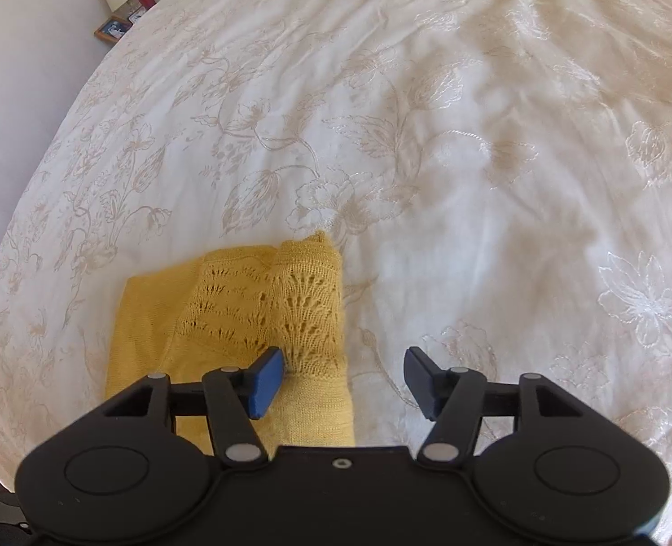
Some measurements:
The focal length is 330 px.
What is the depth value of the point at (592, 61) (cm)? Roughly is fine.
19cm
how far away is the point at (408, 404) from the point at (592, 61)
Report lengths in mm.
338mm
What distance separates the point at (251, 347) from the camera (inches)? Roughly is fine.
6in
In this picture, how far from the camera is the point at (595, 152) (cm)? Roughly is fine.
17cm
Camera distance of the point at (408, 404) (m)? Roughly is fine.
0.17m
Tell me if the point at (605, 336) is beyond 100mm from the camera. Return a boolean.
true
